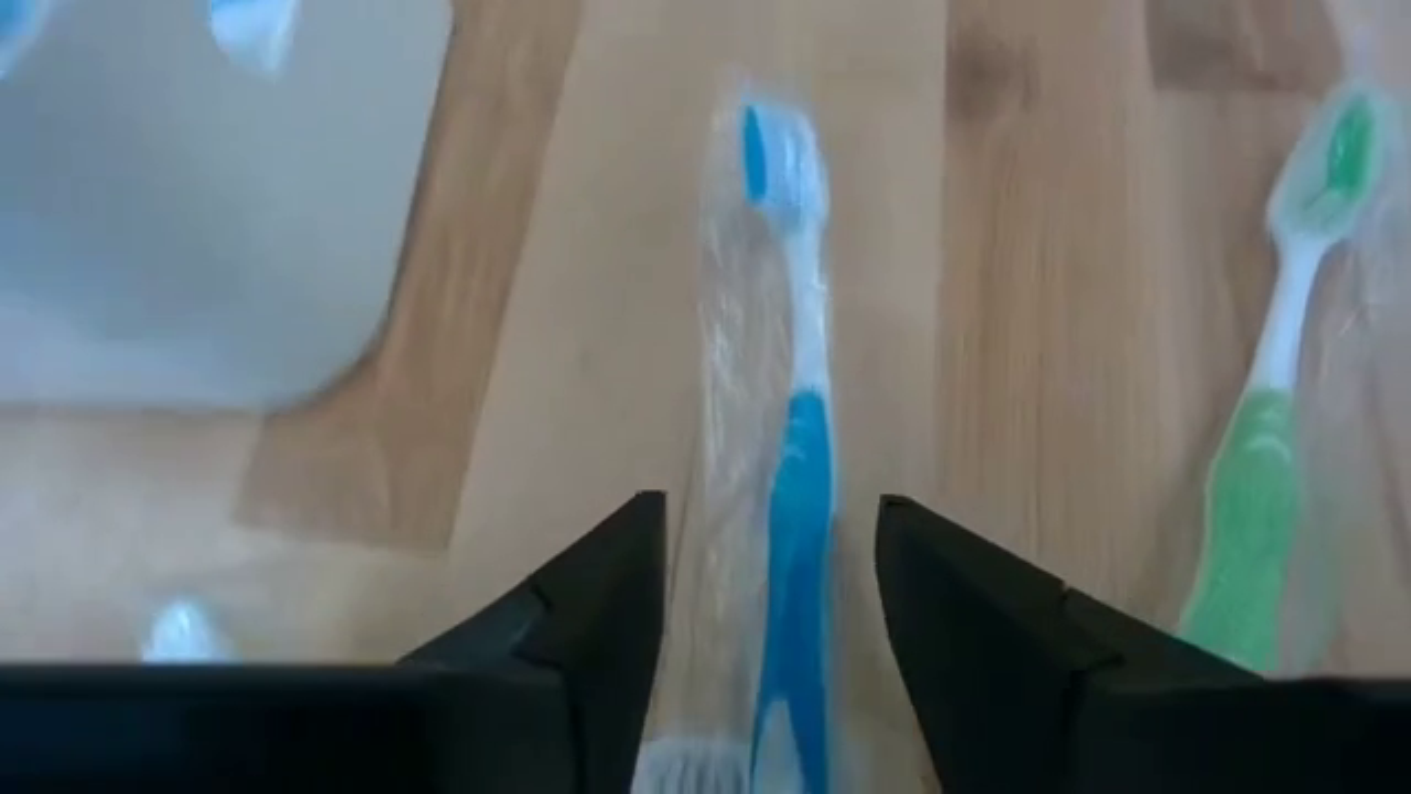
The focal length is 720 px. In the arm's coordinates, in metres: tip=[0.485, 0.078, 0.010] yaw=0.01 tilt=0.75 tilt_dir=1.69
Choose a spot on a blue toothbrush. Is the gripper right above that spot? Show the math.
Blue toothbrush: at (794, 552)
Spot straight below the gripper: (776, 544)
Gap right in the picture ~ 0.003 m
Gap up in the picture ~ -0.001 m
Picture right, in the arm's axes = (cos(yaw), sin(yaw)) = (cos(0.01), sin(0.01)) = (1.000, 0.010)
Picture up, in the arm's axes = (-sin(yaw), cos(yaw)) = (-0.010, 1.000)
Move = gap right * picture right + gap up * picture up = 0.003 * (1.000, 0.010) + (-0.001) * (-0.010, 1.000) = (0.003, -0.001) m
New position = tip + move = (0.485, 0.078) + (0.003, -0.001) = (0.488, 0.077) m
Length of the move = sqrt(0.003**2 + (-0.001)**2) = 0.003 m
Lined up (within 0.02 m)? 0.003 < 0.02, so yes
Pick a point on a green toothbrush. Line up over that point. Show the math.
Green toothbrush: at (1257, 475)
Spot straight below the gripper: (776, 544)
Gap right in the picture ~ 0.083 m
Gap up in the picture ~ 0.010 m
Picture right, in the arm's axes = (cos(yaw), sin(yaw)) = (cos(0.01), sin(0.01)) = (1.000, 0.010)
Picture up, in the arm's axes = (-sin(yaw), cos(yaw)) = (-0.010, 1.000)
Move = gap right * picture right + gap up * picture up = 0.083 * (1.000, 0.010) + 0.010 * (-0.010, 1.000) = (0.083, 0.011) m
New position = tip + move = (0.485, 0.078) + (0.083, 0.011) = (0.568, 0.089) m
Length of the move = sqrt(0.083**2 + 0.011**2) = 0.084 m
Lined up to begin with (within 0.02 m)? 0.084 >= 0.02, so no
